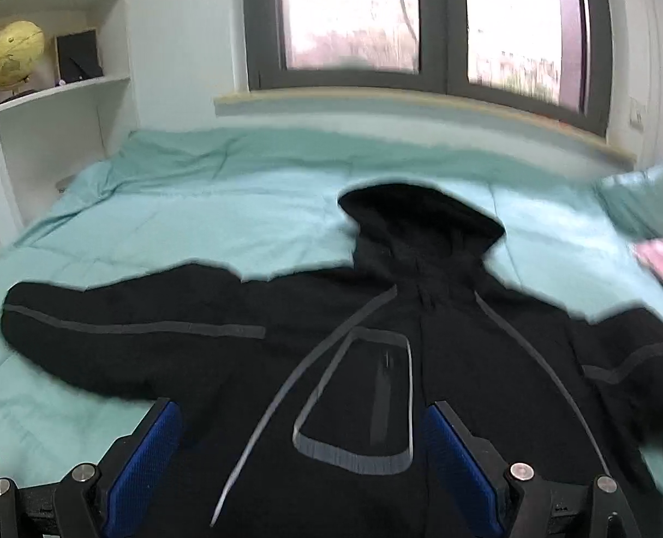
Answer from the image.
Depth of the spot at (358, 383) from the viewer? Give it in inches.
Around 11.8 in.
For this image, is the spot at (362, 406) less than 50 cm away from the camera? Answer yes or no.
Yes.
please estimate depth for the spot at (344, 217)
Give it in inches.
Around 23.8 in.
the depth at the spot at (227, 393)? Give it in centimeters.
Around 27.4 cm.
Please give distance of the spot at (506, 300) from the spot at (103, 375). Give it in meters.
Around 0.487 m.
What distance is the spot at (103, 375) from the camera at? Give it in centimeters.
Around 26.4 cm.
